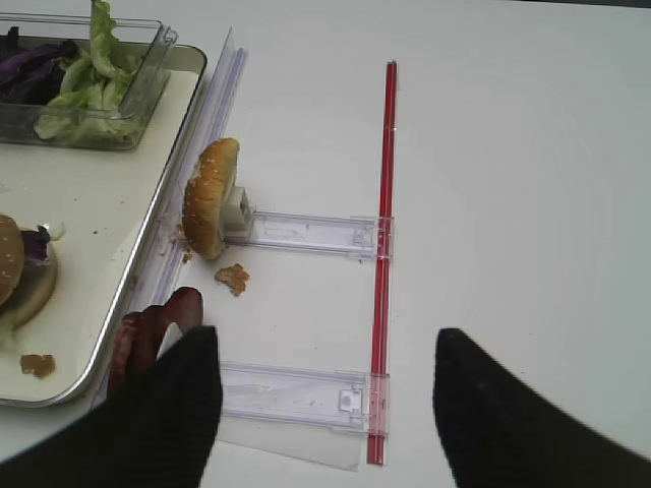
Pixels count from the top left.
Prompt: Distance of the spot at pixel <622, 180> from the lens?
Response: About 43.8 centimeters from the camera.

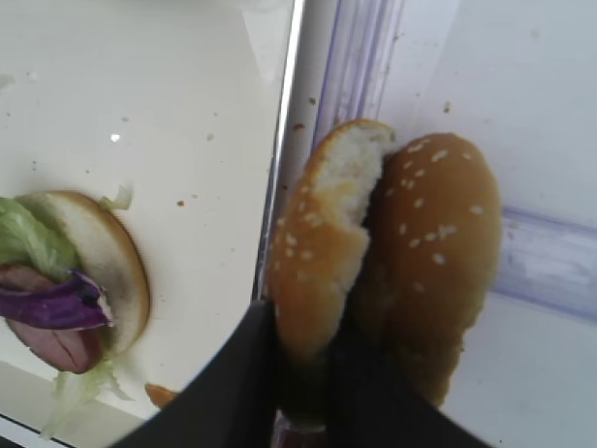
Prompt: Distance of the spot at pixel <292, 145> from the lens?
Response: About 18.5 centimeters from the camera.

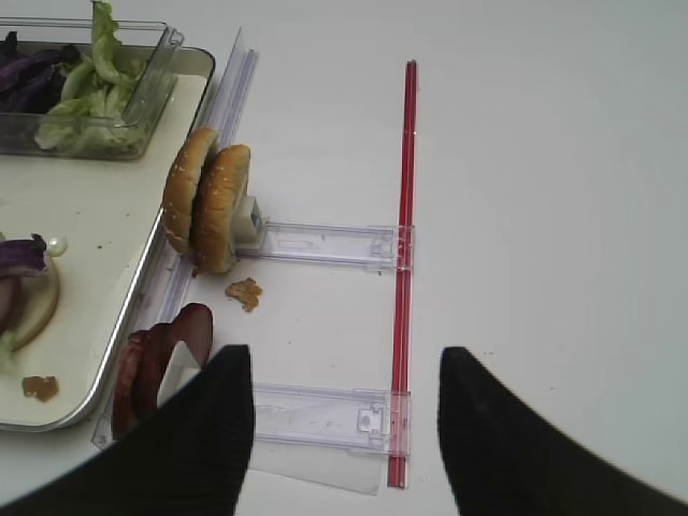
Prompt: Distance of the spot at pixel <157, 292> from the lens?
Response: About 38.2 centimeters from the camera.

